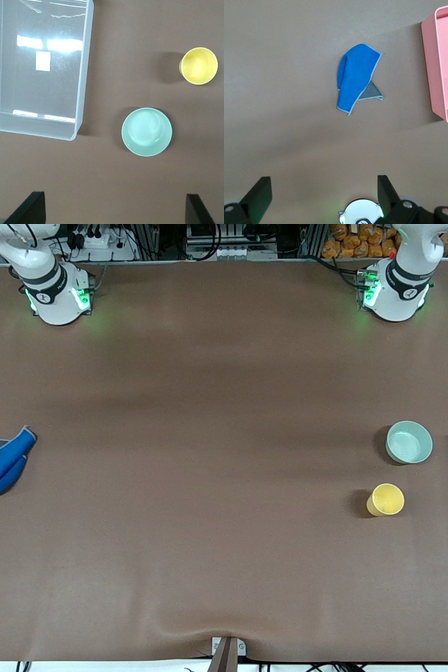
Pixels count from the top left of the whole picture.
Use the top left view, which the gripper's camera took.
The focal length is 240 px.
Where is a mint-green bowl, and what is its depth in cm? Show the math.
Position in the image: (147, 131)
Endpoints: (121, 131), (172, 131)
Span in the image = 172 - 121 = 51 px
Physical span ~ 12.6 cm
Distance from the camera = focal length * physical span / span in the image = 240 * 12.6 / 51 = 59.3 cm
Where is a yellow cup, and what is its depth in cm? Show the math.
Position in the image: (198, 67)
Endpoints: (185, 79), (212, 52)
Span in the image = sqrt((212 - 185)**2 + (79 - 52)**2) = 38 px
Physical span ~ 8.5 cm
Distance from the camera = focal length * physical span / span in the image = 240 * 8.5 / 38 = 53.7 cm
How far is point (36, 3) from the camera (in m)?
0.56
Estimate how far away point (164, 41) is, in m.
0.57
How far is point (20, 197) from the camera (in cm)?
65.0
